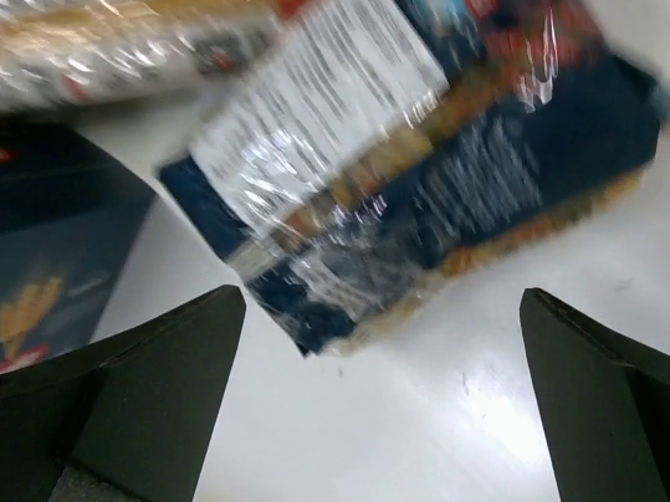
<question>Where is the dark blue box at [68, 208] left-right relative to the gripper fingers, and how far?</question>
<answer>Estimate: 151 mm to the left.</answer>
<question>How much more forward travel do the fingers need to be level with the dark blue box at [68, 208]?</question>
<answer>75 mm or so.</answer>
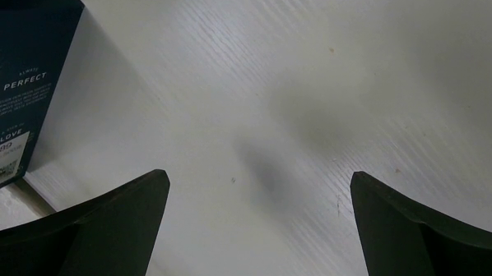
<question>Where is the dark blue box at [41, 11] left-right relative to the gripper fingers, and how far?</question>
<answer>Estimate: 123 mm to the left.</answer>
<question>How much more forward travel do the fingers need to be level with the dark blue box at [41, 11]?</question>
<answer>86 mm or so.</answer>
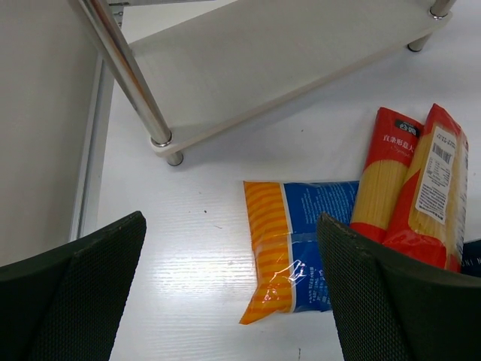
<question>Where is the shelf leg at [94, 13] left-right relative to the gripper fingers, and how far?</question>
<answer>Estimate: 100 mm to the left.</answer>
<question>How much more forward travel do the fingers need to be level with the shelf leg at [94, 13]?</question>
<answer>145 mm or so.</answer>
